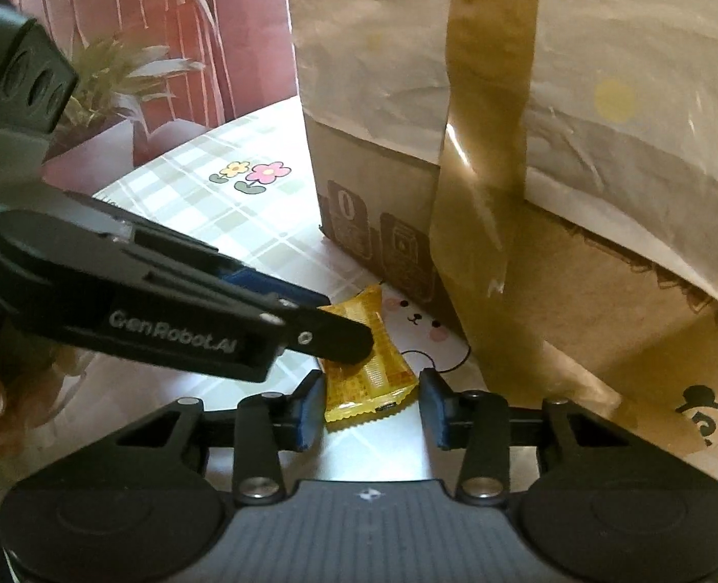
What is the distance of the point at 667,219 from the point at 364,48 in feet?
0.357

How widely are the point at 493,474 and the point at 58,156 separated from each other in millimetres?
528

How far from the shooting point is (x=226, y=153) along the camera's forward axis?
0.366 m

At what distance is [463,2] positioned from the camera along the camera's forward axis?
0.248ft

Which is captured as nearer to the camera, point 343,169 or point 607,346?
point 607,346

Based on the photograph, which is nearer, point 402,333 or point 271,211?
point 402,333

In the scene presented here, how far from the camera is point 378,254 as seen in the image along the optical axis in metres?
0.192

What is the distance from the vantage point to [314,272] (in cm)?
22.5

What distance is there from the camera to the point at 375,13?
0.100 metres

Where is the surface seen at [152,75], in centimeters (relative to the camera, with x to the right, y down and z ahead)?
(-26.2, -26.9, 37.3)

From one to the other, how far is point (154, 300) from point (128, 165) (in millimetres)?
452

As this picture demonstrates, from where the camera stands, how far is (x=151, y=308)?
0.085m

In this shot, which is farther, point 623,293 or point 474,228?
point 474,228

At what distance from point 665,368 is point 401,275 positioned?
0.127 meters

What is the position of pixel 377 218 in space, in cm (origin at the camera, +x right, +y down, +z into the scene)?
(0.9, -3.4, 17.4)

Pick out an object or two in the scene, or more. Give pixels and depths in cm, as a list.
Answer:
- box (603, 304): 9.4 cm

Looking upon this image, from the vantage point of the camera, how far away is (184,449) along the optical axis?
0.068 meters

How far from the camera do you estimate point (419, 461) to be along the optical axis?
14.2cm
